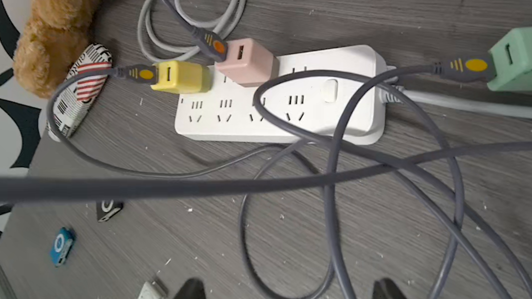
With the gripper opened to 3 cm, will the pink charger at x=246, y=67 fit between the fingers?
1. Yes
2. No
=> 2. No
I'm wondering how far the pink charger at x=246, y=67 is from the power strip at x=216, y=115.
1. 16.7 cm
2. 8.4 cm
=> 2. 8.4 cm
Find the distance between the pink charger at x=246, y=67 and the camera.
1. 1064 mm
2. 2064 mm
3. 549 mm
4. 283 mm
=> 4. 283 mm
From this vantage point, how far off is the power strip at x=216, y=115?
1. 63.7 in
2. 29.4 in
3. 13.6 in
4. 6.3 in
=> 3. 13.6 in
